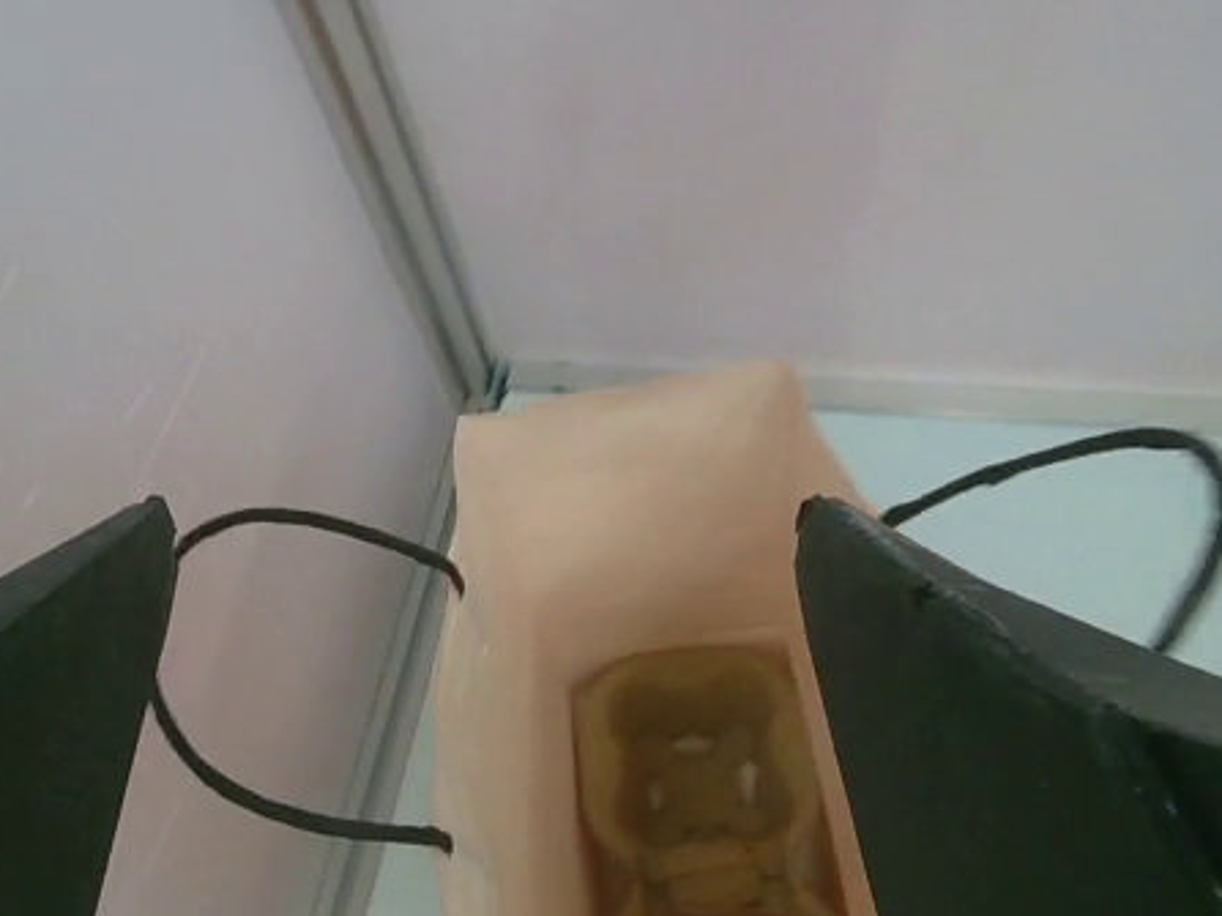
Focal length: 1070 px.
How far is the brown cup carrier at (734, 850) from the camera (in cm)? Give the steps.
Physical span ~ 10.5 cm
Edges: (592, 865), (829, 841)
Span in the image = sqrt((829 - 592)**2 + (865 - 841)**2) = 238 px
Depth = focal length * physical span / span in the image = 1070 * 10.5 / 238 = 47.2 cm
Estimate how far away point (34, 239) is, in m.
0.344
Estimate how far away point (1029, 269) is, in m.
0.531
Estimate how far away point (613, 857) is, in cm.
47.3
